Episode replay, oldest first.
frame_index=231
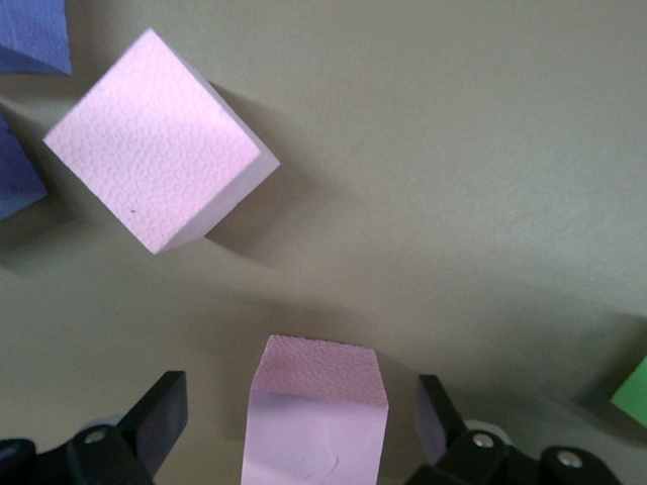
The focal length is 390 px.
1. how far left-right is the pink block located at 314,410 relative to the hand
5 millimeters right
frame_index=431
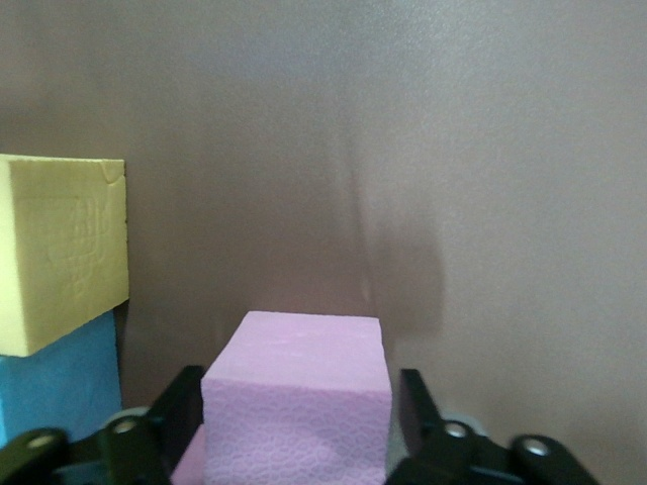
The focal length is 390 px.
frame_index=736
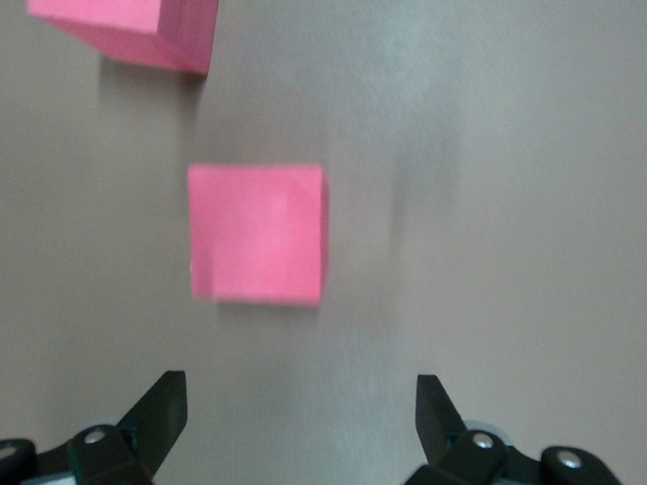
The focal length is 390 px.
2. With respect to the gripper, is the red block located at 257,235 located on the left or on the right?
left
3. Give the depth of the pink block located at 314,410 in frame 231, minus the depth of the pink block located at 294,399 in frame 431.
46 millimeters
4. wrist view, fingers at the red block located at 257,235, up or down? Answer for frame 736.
up
